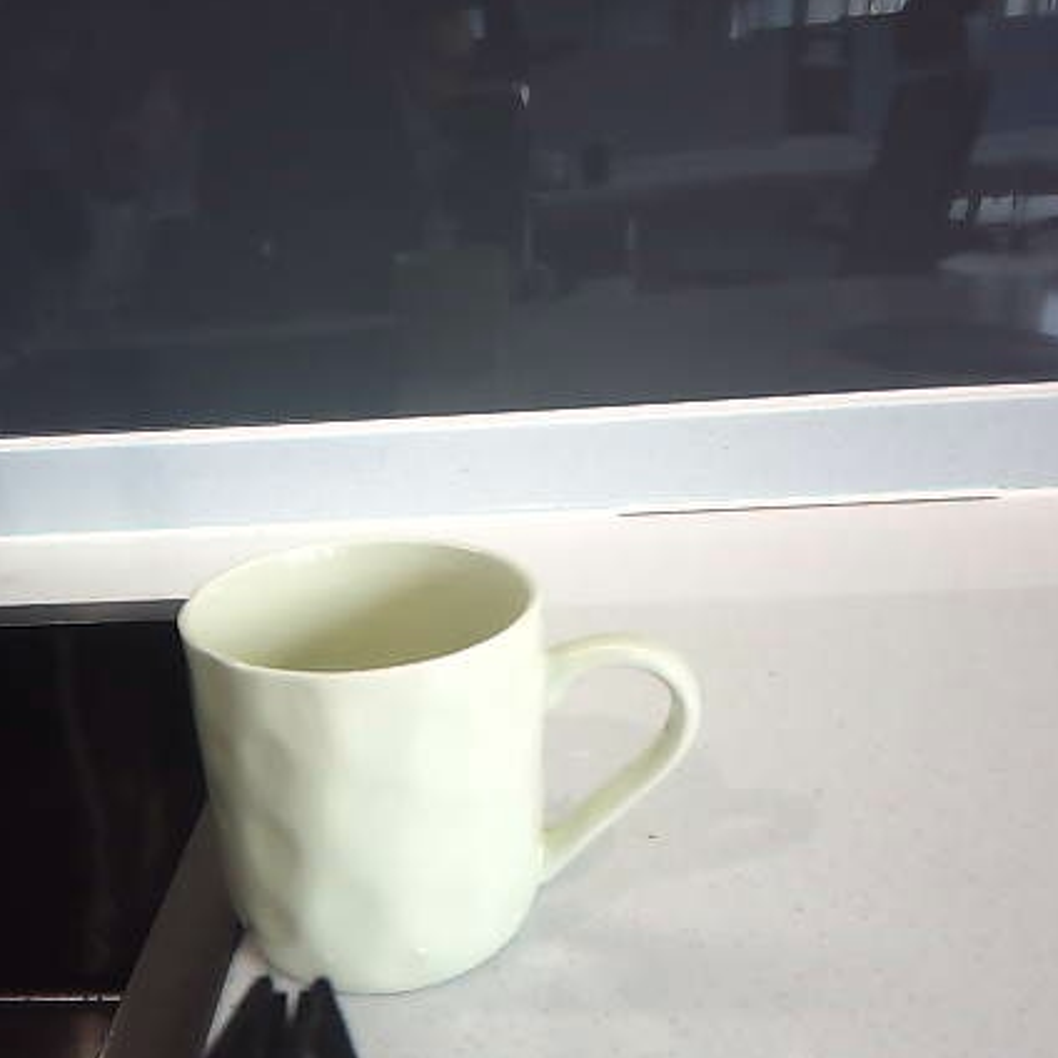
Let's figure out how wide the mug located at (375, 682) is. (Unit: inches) Something like 5.0 in.
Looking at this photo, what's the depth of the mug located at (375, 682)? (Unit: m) That's 0.254 m.
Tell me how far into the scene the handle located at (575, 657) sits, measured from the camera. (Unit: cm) Estimated at 28.5 cm.
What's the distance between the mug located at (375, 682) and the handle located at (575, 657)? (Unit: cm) It comes to 5.8 cm.
